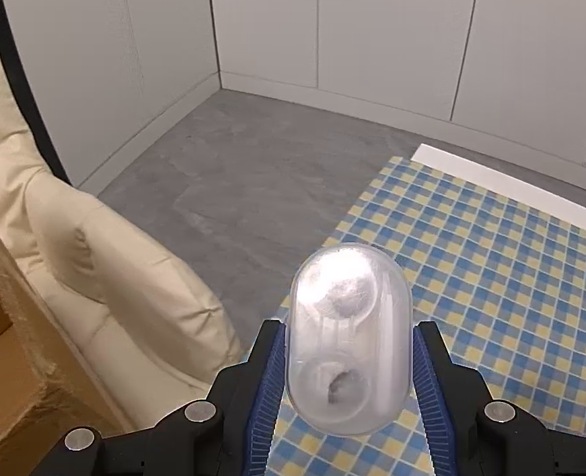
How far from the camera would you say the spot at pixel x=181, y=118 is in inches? about 56.5 in
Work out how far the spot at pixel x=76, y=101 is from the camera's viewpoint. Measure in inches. about 39.4 in
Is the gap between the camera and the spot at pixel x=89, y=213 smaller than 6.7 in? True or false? false
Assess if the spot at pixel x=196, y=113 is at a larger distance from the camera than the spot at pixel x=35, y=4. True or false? true
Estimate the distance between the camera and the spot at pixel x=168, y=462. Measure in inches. about 2.6 in
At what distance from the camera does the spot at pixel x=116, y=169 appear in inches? about 48.9 in
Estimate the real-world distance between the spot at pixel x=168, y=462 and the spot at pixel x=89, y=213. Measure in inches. about 14.1 in
